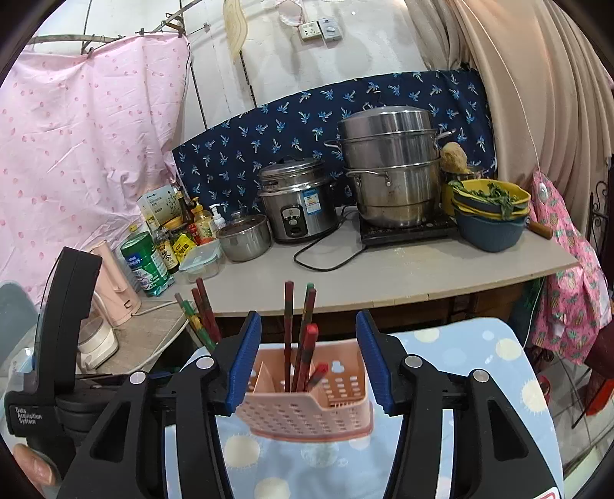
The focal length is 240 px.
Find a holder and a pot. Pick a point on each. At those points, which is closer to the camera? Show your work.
Holder: pixel (335, 411), depth ~ 21.8 cm
Pot: pixel (246, 236), depth ~ 74.7 cm
Depths: 21.8 < 74.7
Answer: holder
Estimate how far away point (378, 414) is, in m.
0.28
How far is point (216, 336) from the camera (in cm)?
27.1
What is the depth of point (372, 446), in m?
0.23
